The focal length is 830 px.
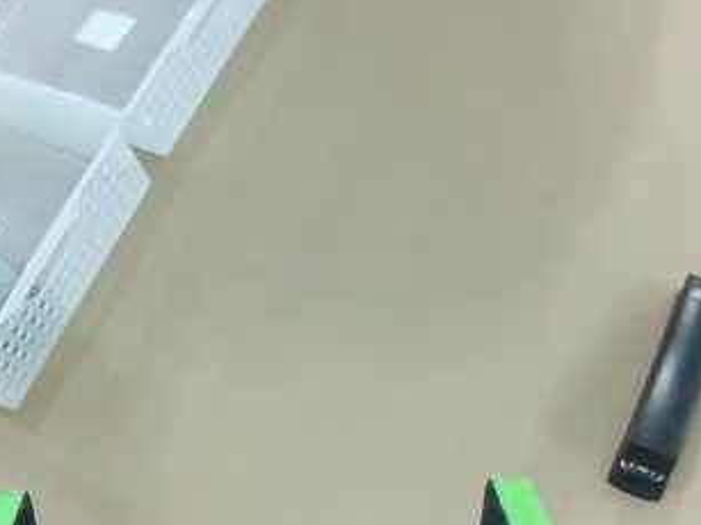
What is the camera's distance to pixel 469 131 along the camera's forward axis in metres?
0.546

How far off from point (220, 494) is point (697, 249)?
1.061ft

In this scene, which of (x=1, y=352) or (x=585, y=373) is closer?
(x=585, y=373)

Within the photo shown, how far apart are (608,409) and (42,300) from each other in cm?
36.0

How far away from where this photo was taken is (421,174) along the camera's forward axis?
0.541 meters

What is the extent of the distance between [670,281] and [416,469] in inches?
7.31

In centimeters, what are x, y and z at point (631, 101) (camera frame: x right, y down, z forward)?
(18.9, -10.6, 52.6)

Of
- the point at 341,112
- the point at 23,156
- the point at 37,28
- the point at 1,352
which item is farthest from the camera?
the point at 37,28

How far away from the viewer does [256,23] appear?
2.075ft

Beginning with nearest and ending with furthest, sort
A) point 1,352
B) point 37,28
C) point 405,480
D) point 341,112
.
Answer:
1. point 405,480
2. point 1,352
3. point 341,112
4. point 37,28

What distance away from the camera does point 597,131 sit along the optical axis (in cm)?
52.3

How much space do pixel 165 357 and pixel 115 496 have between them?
9.7cm

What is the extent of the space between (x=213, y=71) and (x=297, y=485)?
316mm

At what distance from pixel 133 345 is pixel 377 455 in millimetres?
183

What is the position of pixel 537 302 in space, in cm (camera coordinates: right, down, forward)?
(11.2, 2.3, 48.6)

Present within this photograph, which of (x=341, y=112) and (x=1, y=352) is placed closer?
(x=1, y=352)

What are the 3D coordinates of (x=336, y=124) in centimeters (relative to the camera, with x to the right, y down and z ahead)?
(-0.9, -9.6, 57.4)

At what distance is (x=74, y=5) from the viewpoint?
698 millimetres

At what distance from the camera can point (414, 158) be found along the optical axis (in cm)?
54.6

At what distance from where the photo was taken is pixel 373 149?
1.829 ft

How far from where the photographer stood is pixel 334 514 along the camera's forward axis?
1.514 feet

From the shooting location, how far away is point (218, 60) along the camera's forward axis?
0.609 metres

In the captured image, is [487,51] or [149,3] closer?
[487,51]
